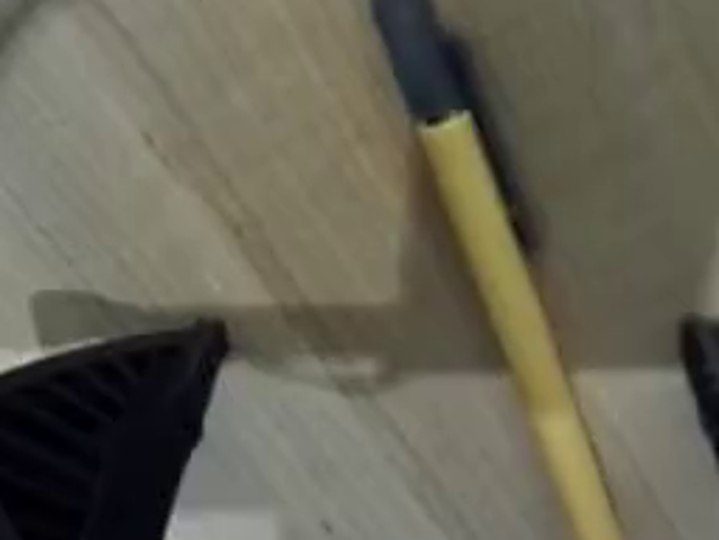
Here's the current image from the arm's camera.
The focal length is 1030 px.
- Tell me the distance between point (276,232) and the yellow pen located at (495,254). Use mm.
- roughly 43 millimetres
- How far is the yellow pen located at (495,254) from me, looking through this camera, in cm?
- Its depth is about 19.1 centimetres.
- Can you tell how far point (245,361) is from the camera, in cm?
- 21.4 centimetres or so.
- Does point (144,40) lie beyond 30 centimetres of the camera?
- no
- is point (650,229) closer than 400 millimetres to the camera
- yes
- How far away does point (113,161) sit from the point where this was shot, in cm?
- 19.8 centimetres or so.
